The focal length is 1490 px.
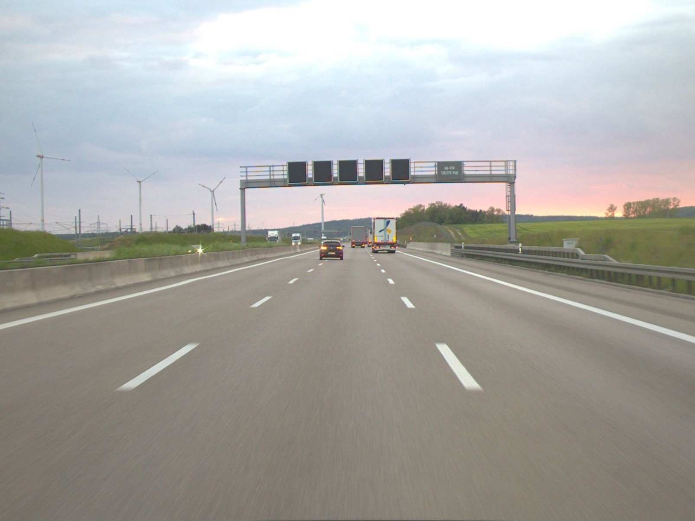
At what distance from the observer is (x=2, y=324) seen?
24.7 m

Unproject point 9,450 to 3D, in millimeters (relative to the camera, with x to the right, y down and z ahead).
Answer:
(-2380, 1331, 10521)

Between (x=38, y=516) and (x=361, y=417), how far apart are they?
15.8ft

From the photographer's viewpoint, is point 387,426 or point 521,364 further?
point 521,364

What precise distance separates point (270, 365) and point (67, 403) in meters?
4.32

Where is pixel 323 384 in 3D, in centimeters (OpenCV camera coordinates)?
(-25, 127, 1542)

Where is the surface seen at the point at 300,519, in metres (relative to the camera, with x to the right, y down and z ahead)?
(-0.25, 1.39, 8.02)

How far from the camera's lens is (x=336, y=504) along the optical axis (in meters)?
8.46

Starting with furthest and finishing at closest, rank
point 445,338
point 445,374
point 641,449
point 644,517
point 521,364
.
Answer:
1. point 445,338
2. point 521,364
3. point 445,374
4. point 641,449
5. point 644,517

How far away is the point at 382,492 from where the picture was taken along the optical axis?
8.89 metres

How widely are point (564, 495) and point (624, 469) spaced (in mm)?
1196

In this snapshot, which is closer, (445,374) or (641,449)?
(641,449)

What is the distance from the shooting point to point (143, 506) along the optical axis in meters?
8.38

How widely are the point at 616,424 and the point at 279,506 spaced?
4610 millimetres

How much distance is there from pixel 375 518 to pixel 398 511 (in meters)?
0.22

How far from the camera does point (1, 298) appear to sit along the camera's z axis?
95.6 feet

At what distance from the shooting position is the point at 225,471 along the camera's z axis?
9.67 meters

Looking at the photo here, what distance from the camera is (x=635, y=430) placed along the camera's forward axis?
11839 mm

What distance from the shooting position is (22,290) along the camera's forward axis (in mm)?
30928

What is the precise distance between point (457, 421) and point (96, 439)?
9.85 ft

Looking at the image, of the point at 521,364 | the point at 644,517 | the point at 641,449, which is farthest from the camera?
the point at 521,364

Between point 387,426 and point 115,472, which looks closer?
point 115,472

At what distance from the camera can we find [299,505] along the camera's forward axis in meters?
8.44
